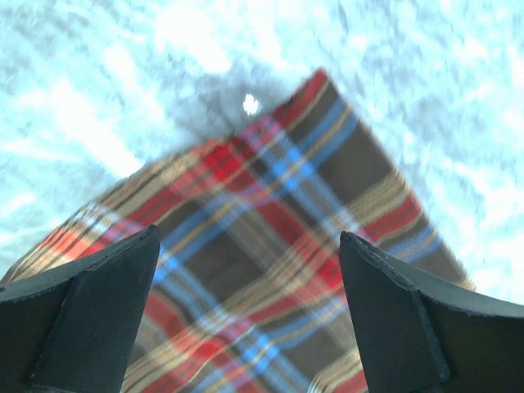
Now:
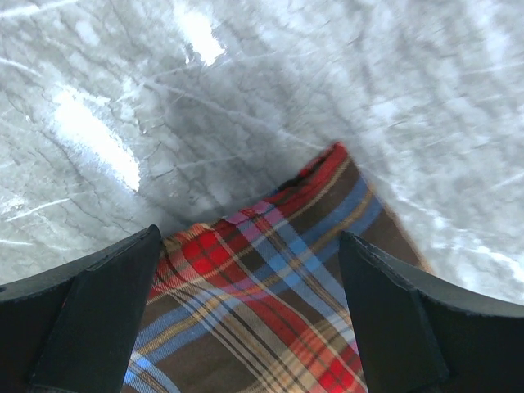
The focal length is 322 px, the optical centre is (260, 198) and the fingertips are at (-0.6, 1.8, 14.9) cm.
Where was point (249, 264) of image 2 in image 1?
[256, 171]
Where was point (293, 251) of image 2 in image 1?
[291, 158]
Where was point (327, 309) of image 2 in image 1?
[322, 211]
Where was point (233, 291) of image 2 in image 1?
[243, 195]
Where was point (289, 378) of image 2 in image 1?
[290, 273]
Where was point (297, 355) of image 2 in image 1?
[298, 253]
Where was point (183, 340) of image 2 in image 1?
[204, 240]
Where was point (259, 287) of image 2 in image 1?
[264, 192]
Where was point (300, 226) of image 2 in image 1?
[295, 136]
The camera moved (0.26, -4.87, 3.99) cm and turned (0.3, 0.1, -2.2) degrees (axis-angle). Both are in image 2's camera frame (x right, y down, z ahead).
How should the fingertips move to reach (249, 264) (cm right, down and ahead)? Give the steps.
Match in image 1: (256, 171)
Lens distortion: small
Without the rotation = (256, 171) rotated by (-0.3, -0.1, 2.2) degrees = (256, 173)
Disparity in y = 173 − 264 = -91 px
Pixels from centre = 173 − 198 = -25 px
Depth = (focal length × move down − pixels from centre × move ahead) / disparity = (322 × (-4.87) − (-25) × 3.99) / (-91) = (-1568.14 − (-99.75)) / (-91) = -1468.39 / (-91) = 16.1 cm
Right of the camera = (x − centre x) × depth / focal length = (249 − 260) × 16.1 / 322 = -0.6 cm
Down from the camera = (y − centre y) × depth / focal length = (264 − 198) × 16.1 / 322 = 3.3 cm
Offset = (right, down, depth) − fingertips = (-0.6, 3.3, 16.1) − (-0.6, 1.8, 14.9) = (0.0, 1.5, 1.2) cm
Between the fingers? no
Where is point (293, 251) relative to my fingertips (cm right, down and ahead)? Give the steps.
Match in image 1: (291, 158)
Lens distortion: small
Without the rotation = (291, 158) rotated by (-0.3, -0.1, 2.2) degrees = (292, 161)
Disparity in y = 161 − 251 = -90 px
Pixels from centre = 161 − 198 = -37 px
Depth = (focal length × move down − pixels from centre × move ahead) / disparity = (322 × (-4.87) − (-37) × 3.99) / (-90) = (-1568.14 − (-147.63)) / (-90) = -1420.51 / (-90) = 15.8 cm
Right of the camera = (x − centre x) × depth / focal length = (293 − 260) × 15.8 / 322 = 1.6 cm
Down from the camera = (y − centre y) × depth / focal length = (251 − 198) × 15.8 / 322 = 2.6 cm
Offset = (right, down, depth) − fingertips = (1.6, 2.6, 15.8) − (-0.6, 1.8, 14.9) = (2.2, 0.8, 0.9) cm
Between the fingers? maybe
